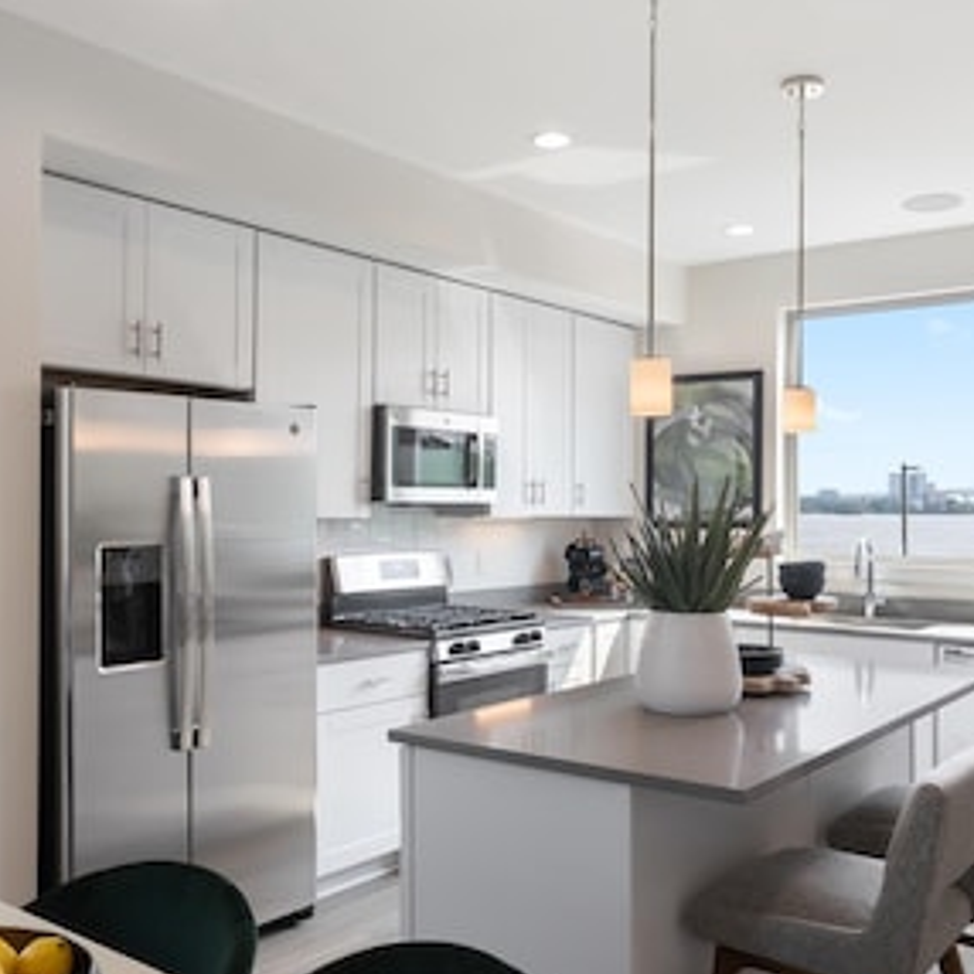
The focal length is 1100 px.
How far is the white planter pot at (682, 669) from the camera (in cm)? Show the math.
Edge pixels: (634, 669), (742, 669)
True size ≈ 25.1 cm
Apparent size = 742 - 634 = 108 px
Distance from the camera = focal length × true size / apparent size = 1100 × 25.1 / 108 = 255.6 cm
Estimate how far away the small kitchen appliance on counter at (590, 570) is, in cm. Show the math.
Edge pixels: (588, 533), (588, 599)
True size ≈ 34.5 cm
Apparent size = 599 - 533 = 66 px
Distance from the camera = focal length × true size / apparent size = 1100 × 34.5 / 66 = 575.0 cm
